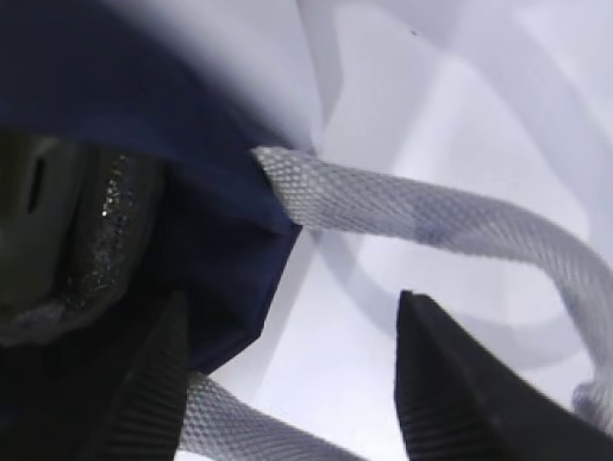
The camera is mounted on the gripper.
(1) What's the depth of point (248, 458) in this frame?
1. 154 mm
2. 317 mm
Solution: 1. 154 mm
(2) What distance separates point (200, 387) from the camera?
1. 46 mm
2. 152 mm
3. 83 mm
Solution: 2. 152 mm
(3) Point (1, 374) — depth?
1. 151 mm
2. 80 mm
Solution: 1. 151 mm
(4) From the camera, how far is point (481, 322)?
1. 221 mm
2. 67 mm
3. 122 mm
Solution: 1. 221 mm
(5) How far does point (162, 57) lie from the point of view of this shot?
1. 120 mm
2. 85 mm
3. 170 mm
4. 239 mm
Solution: 1. 120 mm
